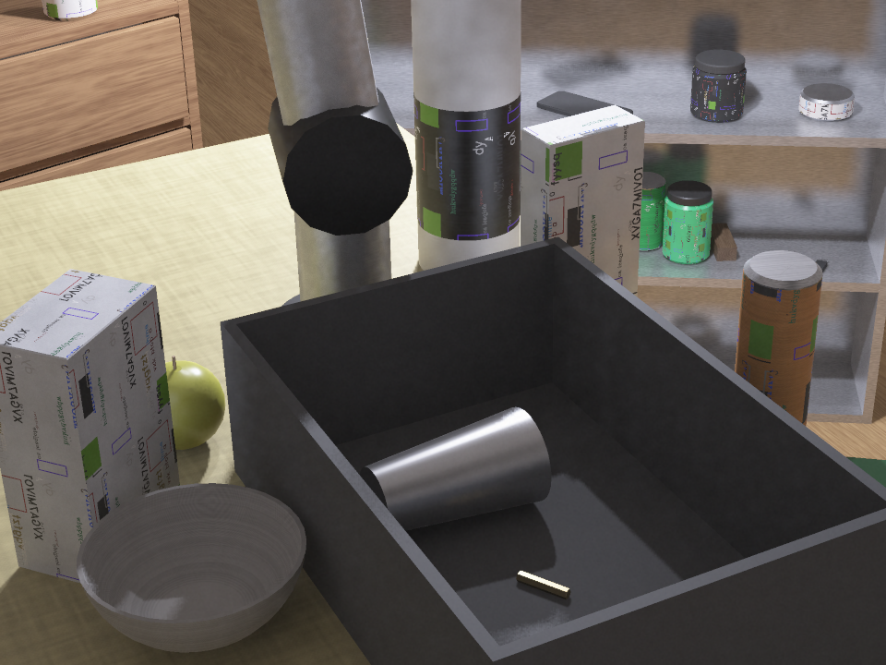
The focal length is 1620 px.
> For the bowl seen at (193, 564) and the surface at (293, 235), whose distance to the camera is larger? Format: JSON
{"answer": "surface at (293, 235)"}
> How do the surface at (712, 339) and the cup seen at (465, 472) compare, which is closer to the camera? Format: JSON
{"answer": "cup seen at (465, 472)"}
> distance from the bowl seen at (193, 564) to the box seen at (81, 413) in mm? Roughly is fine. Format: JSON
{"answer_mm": 132}
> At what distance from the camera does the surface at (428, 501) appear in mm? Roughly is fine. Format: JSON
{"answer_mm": 1029}
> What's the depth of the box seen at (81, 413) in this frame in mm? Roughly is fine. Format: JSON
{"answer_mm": 964}
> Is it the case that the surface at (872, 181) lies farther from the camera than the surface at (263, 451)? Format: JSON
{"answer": true}
